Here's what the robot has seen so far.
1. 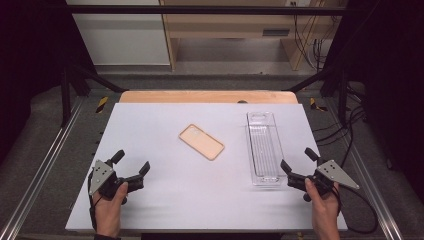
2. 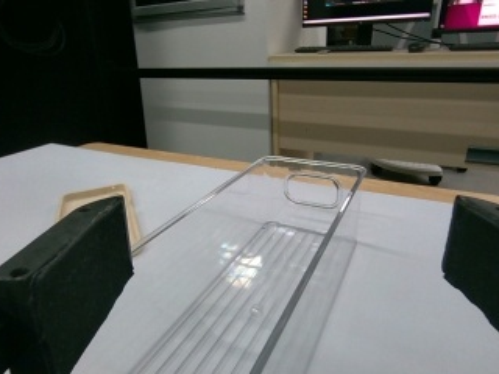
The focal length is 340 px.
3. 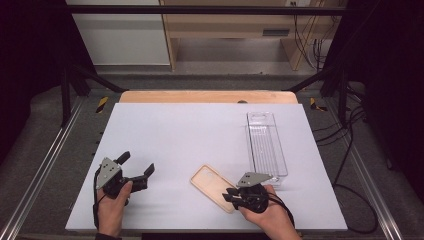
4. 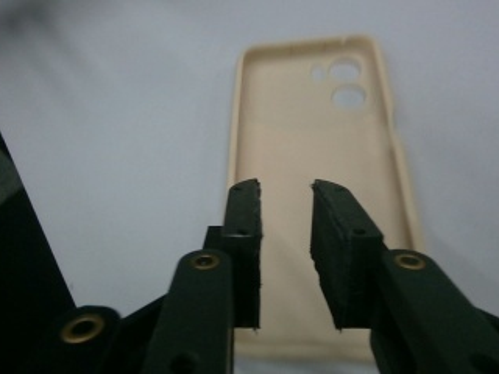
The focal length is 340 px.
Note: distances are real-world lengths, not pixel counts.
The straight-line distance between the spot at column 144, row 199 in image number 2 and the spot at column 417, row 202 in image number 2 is 32.5 centimeters.
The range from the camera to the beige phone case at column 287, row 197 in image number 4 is 15.9 centimeters.
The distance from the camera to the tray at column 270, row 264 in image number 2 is 28.5 centimeters.
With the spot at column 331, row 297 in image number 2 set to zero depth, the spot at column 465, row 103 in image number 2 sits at 95.4 centimeters.
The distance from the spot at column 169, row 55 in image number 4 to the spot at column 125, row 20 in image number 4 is 6.3 centimeters.
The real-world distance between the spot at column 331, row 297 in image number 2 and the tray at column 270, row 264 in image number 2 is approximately 6.2 centimeters.
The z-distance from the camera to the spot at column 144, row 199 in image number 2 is 42.4 centimeters.
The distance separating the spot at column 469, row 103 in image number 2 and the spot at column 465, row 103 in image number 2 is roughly 1.4 centimeters.
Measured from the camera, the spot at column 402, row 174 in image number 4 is 15.1 centimeters away.
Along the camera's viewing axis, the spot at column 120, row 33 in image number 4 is 25.0 centimeters out.
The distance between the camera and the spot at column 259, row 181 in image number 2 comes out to 32.2 centimeters.
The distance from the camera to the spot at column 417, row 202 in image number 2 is 38.3 centimeters.
